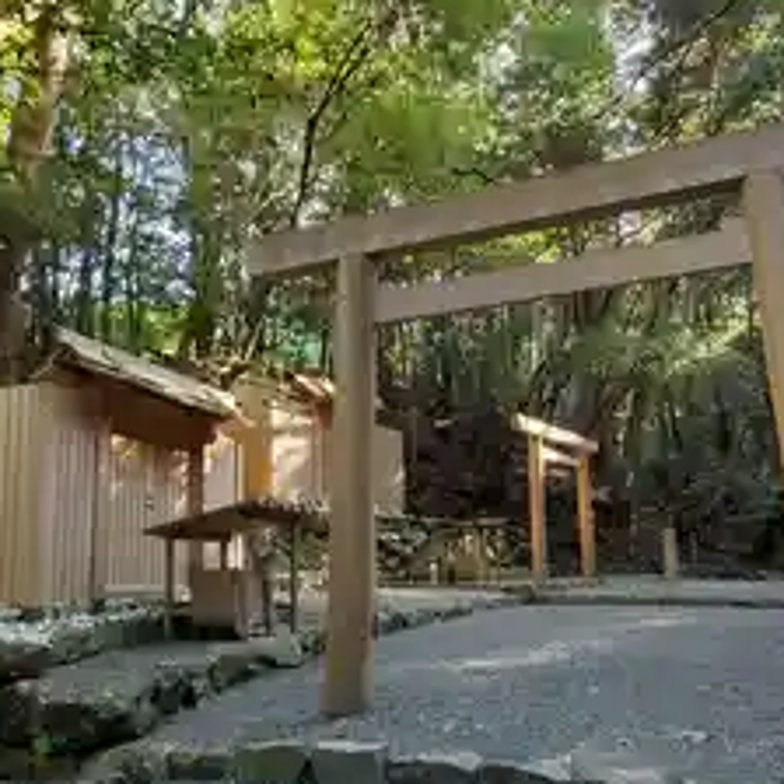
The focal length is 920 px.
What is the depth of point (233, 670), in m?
5.611
